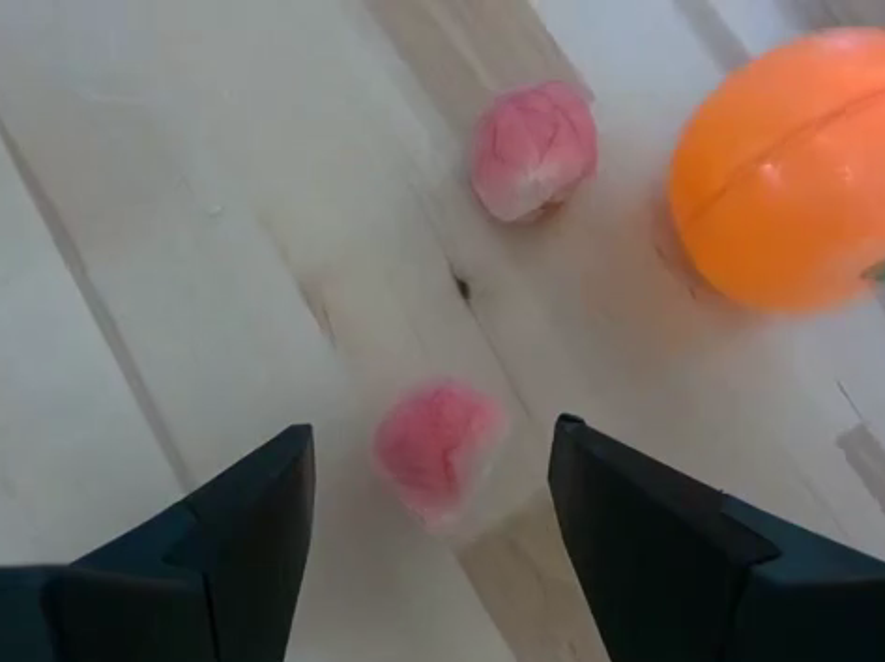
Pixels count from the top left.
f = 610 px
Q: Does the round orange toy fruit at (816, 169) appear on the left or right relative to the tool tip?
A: right
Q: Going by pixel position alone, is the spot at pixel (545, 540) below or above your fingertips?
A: below
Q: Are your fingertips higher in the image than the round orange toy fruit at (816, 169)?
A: no
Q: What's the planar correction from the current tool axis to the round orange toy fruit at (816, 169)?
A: right by 2.7 inches, up by 1.9 inches
